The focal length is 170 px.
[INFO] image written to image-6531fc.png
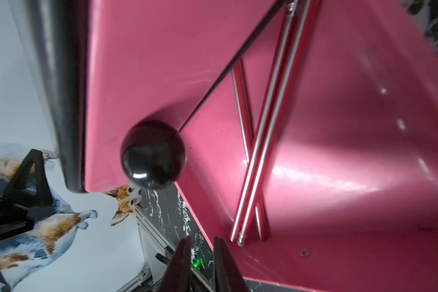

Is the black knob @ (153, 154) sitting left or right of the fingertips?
It's left for the black knob @ (153, 154).
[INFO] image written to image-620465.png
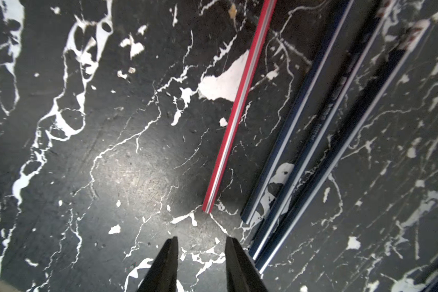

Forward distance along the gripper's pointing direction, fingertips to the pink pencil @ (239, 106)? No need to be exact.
Close to 5 cm.
